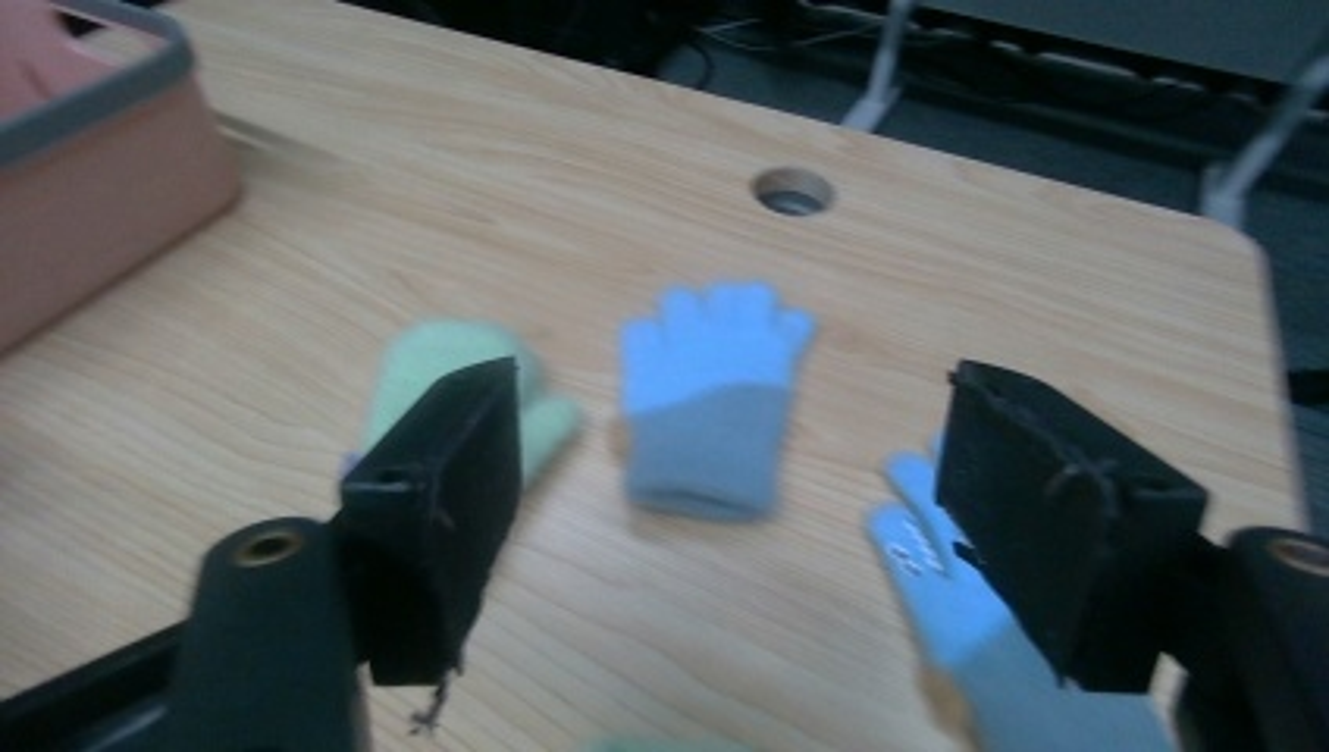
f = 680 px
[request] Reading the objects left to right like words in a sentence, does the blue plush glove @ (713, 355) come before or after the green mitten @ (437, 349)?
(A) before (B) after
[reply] (B) after
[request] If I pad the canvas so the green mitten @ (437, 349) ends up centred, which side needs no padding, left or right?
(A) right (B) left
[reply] (A) right
